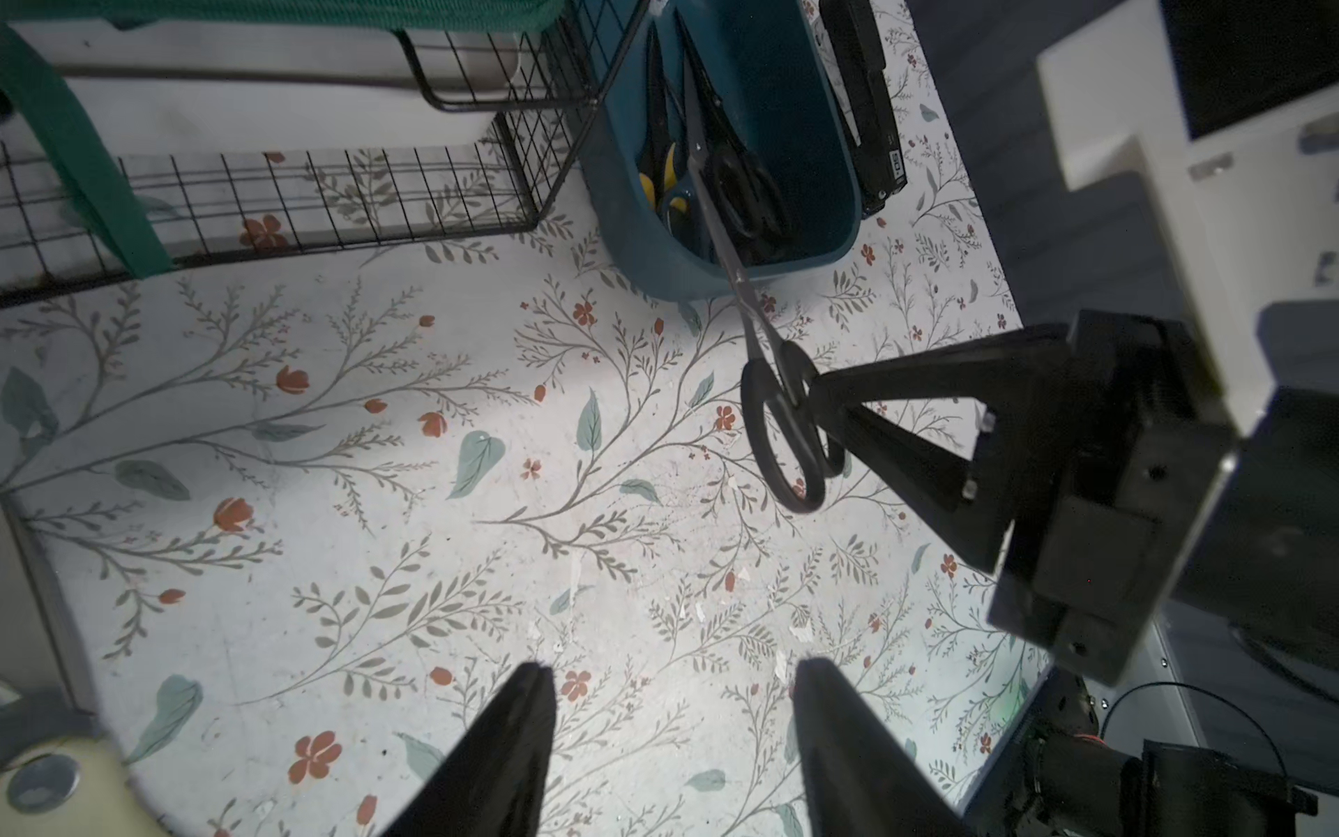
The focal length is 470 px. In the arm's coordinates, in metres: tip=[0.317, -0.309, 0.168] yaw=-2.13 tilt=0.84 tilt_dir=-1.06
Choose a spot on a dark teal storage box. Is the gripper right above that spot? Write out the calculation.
Dark teal storage box: at (750, 36)
Spot straight below the gripper: (520, 603)
Error right in the image ≈ 0.127 m
Error up in the image ≈ 0.348 m
Image right, in the arm's axes = (cos(yaw), sin(yaw)) = (cos(-2.13), sin(-2.13)) = (-0.531, -0.848)
Image up, in the arm's axes = (-sin(yaw), cos(yaw)) = (0.848, -0.531)
Move = error right × image right + error up × image up = 0.127 × (-0.531, -0.848) + 0.348 × (0.848, -0.531) = (0.228, -0.292) m
Goal = tip + move = (0.317, -0.309) + (0.228, -0.292) = (0.545, -0.601) m
Length of the move = √(0.228² + (-0.292)²) = 0.370 m
Lined up (within 0.02 m)? 0.370 ≥ 0.02, so no
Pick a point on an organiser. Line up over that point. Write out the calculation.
Organiser: at (453, 172)
Spot straight below the gripper: (520, 603)
Error right in the image ≈ -0.049 m
Error up in the image ≈ 0.198 m
Image right, in the arm's axes = (cos(yaw), sin(yaw)) = (cos(-2.13), sin(-2.13)) = (-0.531, -0.848)
Image up, in the arm's axes = (-sin(yaw), cos(yaw)) = (0.848, -0.531)
Move = error right × image right + error up × image up = -0.049 × (-0.531, -0.848) + 0.198 × (0.848, -0.531) = (0.194, -0.064) m
Goal = tip + move = (0.317, -0.309) + (0.194, -0.064) = (0.511, -0.373) m
Length of the move = √(0.194² + (-0.064)²) = 0.204 m
Lined up before the move (within 0.02 m)? 0.204 ≥ 0.02, so no
